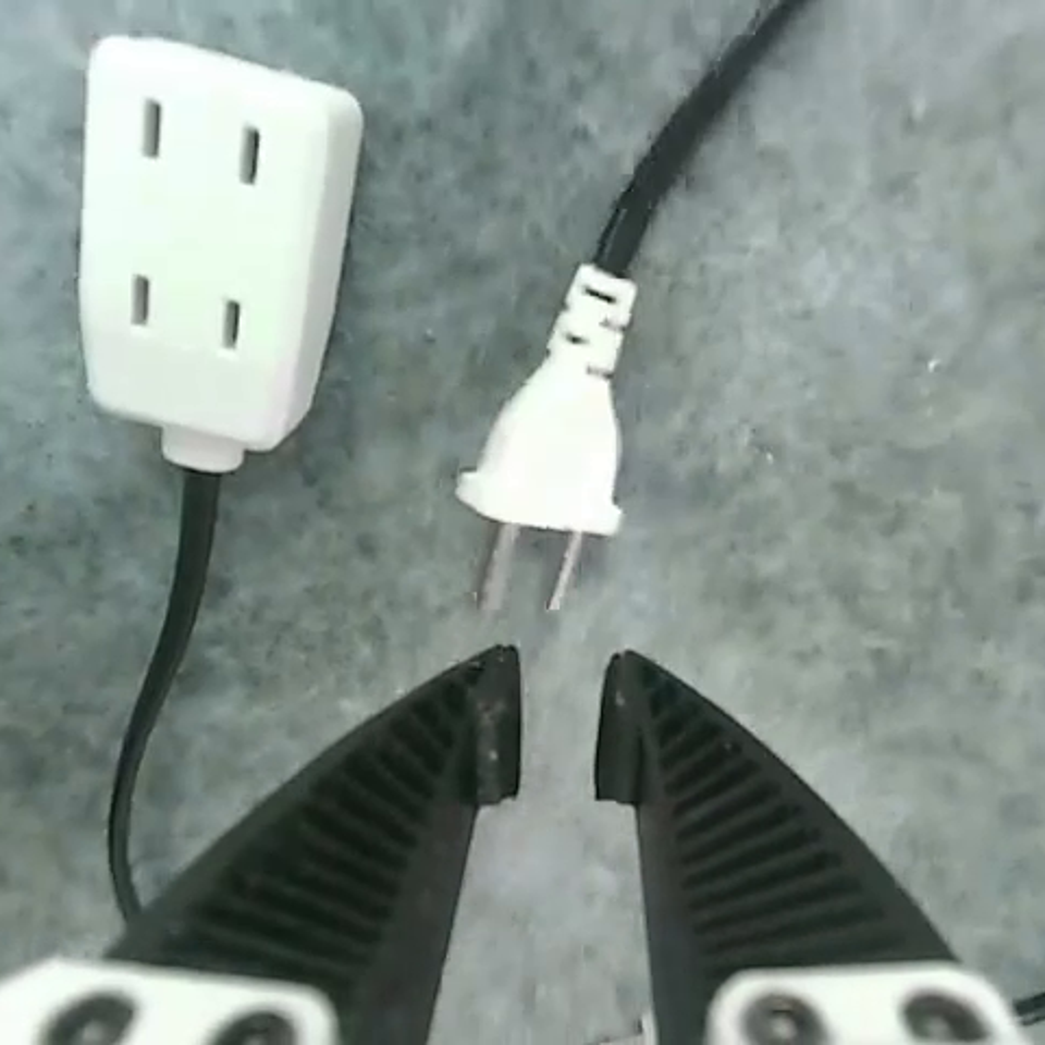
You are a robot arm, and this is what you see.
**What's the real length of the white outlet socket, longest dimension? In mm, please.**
57 mm

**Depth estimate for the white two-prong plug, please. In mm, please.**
146 mm

